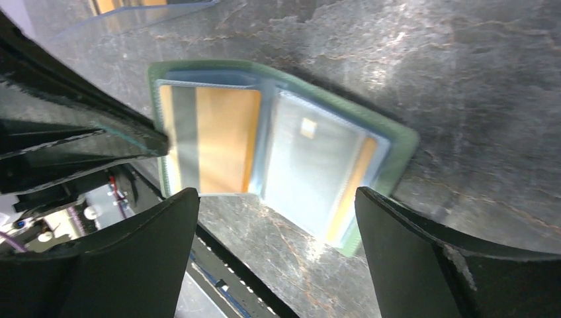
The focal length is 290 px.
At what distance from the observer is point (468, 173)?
0.415 feet

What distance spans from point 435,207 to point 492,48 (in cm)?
7.5

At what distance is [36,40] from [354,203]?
684mm

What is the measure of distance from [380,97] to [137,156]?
0.135m

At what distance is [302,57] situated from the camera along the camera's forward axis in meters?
0.161

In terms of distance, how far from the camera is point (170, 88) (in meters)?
0.151

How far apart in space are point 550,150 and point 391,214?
0.209 ft

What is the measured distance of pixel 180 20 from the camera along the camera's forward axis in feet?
0.727

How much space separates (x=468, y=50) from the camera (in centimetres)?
11.0

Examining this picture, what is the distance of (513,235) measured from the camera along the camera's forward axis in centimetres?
12.4

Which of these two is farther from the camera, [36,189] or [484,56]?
[36,189]

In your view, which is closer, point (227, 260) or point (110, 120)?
point (110, 120)

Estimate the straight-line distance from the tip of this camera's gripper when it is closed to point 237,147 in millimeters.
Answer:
50

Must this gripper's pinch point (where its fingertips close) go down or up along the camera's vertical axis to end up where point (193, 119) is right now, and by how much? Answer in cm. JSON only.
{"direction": "up", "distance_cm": 4.0}

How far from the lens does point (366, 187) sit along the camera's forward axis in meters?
0.142

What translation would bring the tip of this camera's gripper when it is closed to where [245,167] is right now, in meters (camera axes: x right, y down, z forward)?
(-0.022, -0.012, 0.046)

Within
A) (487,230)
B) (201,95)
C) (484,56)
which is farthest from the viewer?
(201,95)

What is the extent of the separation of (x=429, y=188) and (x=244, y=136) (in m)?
0.109

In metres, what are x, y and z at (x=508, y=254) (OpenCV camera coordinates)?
(0.051, 0.021, 0.062)

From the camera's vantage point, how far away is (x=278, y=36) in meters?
0.166

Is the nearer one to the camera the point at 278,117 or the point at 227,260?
the point at 278,117

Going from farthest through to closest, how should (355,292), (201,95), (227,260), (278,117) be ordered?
(227,260) → (355,292) → (278,117) → (201,95)

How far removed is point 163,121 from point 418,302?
14.6 cm

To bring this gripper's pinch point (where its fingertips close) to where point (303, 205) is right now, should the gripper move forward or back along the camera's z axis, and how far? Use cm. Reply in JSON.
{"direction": "forward", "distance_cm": 5.3}

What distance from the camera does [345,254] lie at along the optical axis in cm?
20.0

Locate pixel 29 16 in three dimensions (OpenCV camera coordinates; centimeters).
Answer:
(-44.9, -25.7, 51.0)

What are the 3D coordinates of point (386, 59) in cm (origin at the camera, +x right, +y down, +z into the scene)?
(4.9, -4.7, 13.1)
